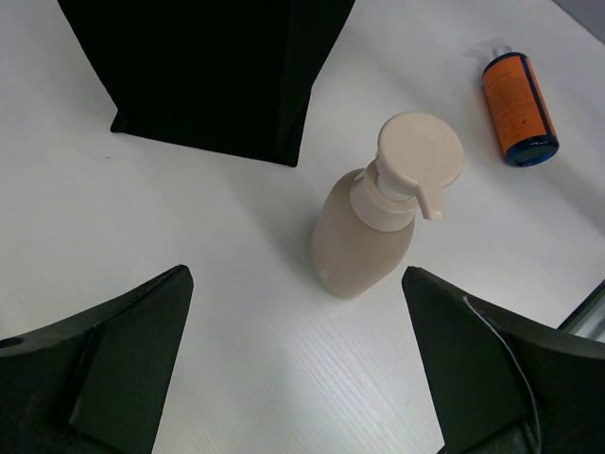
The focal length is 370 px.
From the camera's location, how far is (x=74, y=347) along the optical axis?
74 millimetres

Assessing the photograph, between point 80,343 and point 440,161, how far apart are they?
0.175 meters

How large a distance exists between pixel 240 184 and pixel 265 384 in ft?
0.665

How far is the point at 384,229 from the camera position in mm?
239

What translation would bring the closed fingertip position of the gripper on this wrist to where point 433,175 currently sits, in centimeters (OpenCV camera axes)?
(6.8, -4.7, 3.8)

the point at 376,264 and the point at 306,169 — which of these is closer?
the point at 376,264

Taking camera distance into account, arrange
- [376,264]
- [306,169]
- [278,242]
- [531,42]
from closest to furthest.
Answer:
[376,264], [278,242], [306,169], [531,42]

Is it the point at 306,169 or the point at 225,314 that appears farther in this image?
the point at 306,169

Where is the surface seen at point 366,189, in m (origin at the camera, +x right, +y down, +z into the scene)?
(0.038, -0.025, 0.223)

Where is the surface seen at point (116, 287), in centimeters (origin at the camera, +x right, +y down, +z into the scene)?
(-17.6, 5.3, 34.5)

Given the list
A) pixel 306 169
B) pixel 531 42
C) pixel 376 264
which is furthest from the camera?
pixel 531 42

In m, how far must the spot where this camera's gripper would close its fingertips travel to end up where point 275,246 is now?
0.231

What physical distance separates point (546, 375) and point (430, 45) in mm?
549

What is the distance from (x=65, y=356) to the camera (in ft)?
0.232

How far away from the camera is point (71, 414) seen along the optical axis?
0.072m

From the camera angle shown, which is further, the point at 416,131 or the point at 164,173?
the point at 164,173

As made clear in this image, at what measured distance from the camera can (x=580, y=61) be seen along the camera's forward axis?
54.0cm

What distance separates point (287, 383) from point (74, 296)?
0.696 feet

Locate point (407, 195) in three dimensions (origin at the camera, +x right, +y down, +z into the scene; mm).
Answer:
(56, -19, 198)

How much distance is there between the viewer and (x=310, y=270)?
14.71 inches

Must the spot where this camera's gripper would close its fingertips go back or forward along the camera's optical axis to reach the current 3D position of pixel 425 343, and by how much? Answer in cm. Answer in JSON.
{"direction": "back", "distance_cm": 2.1}

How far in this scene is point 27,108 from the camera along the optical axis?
15.83 inches

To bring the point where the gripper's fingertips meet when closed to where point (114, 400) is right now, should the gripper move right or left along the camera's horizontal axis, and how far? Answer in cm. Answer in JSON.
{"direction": "left", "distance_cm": 4.4}

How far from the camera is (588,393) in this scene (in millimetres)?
56

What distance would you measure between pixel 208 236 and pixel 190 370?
0.127 m

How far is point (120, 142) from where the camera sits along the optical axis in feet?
1.312
